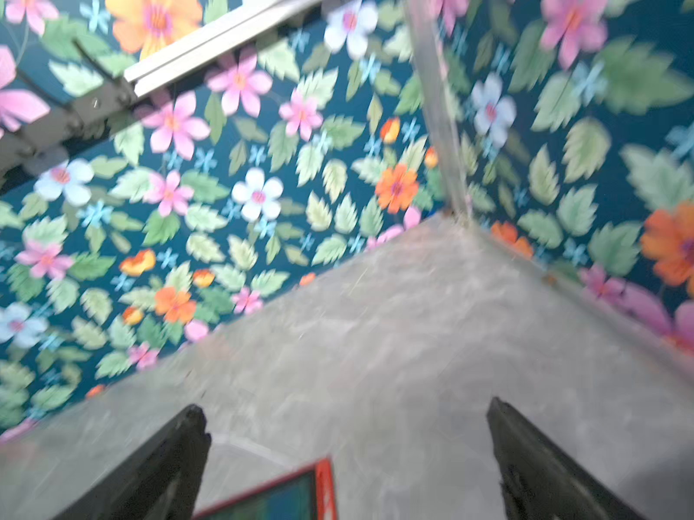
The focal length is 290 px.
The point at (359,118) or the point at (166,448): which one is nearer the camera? the point at (166,448)
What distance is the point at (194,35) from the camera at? 37.0 cm
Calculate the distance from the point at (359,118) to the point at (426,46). 13.2 cm
